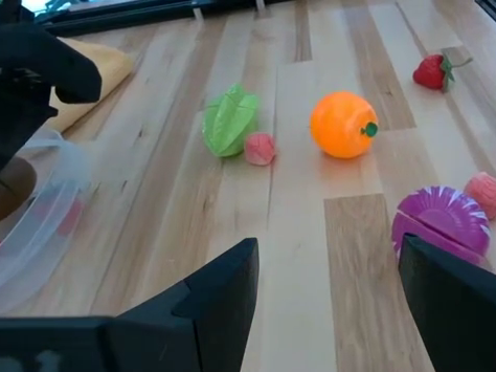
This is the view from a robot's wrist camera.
**Question:** In the wrist cam, what up/down offset separates the end effector's pointing axis from the red toy strawberry at pixel (432, 74)?
1: 51 millimetres down
2: 51 millimetres up
**Answer:** 2

**Question:** How far is it from the fingertips to the brown kiwi?
1: 295 millimetres
2: 163 millimetres
**Answer:** 1

**Question:** Which way is the red toy strawberry at pixel (432, 74), left or right of the gripper jaws?
1: right
2: left
**Answer:** 1

**Question:** how far forward along the tool axis is the red toy strawberry at pixel (432, 74) relative to the finger tips
1: 252 millimetres
2: 139 millimetres
**Answer:** 1

